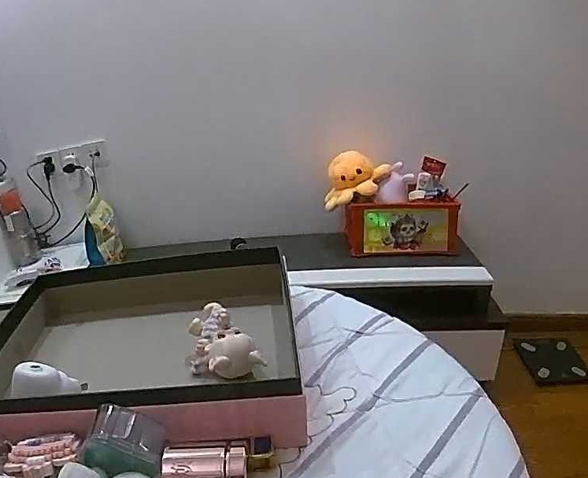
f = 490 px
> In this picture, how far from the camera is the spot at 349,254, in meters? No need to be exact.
around 1.4 m
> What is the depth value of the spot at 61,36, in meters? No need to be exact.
around 1.3 m
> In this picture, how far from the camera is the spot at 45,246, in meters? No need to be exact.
around 1.5 m
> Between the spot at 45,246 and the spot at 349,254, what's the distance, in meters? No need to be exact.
around 1.0 m
